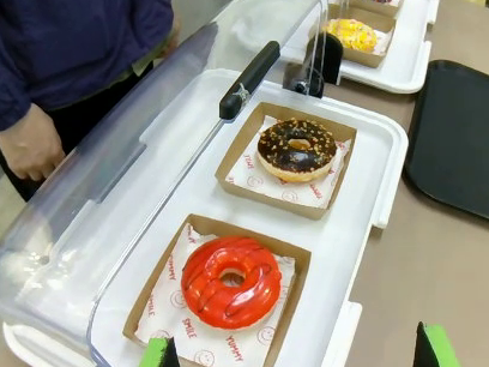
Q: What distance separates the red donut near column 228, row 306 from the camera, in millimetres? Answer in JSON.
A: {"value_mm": 367}
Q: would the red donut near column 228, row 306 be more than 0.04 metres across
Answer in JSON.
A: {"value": true}
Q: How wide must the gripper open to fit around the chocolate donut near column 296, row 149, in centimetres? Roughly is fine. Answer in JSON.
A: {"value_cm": 9}
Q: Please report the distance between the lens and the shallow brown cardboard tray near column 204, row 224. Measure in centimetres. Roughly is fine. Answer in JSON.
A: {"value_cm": 43}
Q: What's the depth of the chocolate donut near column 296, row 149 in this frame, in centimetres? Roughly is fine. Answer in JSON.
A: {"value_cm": 50}
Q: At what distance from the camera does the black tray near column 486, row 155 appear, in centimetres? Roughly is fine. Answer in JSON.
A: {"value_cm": 56}
